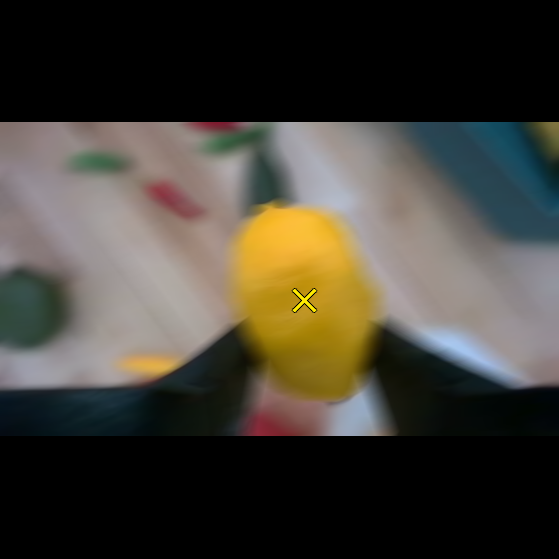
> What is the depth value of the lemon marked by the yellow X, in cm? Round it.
8
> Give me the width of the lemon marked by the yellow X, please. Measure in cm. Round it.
5
